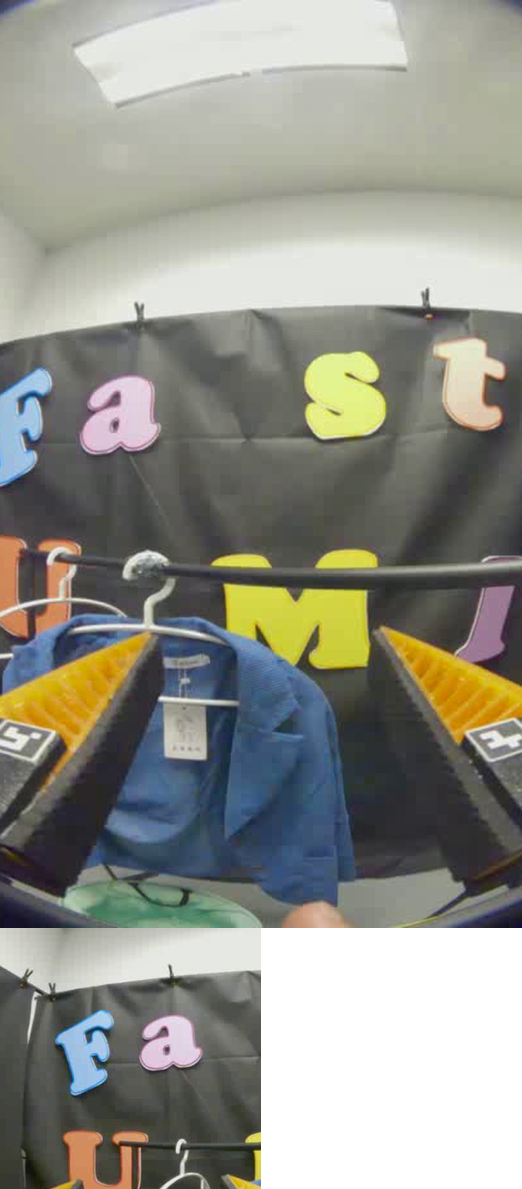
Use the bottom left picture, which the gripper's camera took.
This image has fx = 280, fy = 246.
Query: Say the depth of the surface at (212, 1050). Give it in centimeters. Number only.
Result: 85.0
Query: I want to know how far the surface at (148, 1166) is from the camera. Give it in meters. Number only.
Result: 0.780
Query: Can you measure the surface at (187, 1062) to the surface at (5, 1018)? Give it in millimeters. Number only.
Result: 681
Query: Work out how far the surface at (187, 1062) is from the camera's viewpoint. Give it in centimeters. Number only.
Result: 85.4
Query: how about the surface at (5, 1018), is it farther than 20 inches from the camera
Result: yes
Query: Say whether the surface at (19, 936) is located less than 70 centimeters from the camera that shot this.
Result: no
